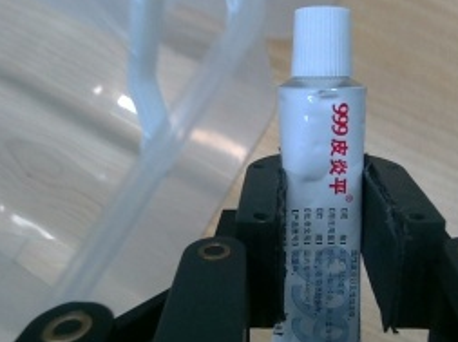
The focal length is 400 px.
Prompt: In a selfie-style mirrored version of this photo, is the ribbed cap at (323,22) on the left side?
Response: Yes.

Prompt: To shove the white tube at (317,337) toward the middle of the image, which side of it do you press on, left or right?
Response: Right.

